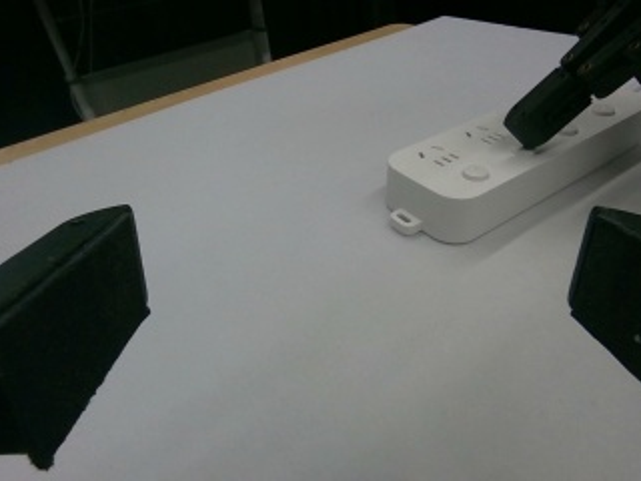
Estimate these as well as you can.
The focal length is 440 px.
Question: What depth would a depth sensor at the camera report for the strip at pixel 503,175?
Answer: 248 millimetres

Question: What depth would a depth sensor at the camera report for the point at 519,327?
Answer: 201 millimetres

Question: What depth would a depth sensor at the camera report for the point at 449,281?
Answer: 230 millimetres

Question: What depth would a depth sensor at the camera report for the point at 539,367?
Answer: 184 millimetres

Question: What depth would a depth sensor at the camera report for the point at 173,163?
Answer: 370 millimetres

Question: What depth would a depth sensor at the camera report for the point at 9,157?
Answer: 429 millimetres

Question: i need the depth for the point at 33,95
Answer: 1779 millimetres

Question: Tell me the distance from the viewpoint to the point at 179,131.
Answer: 426 millimetres

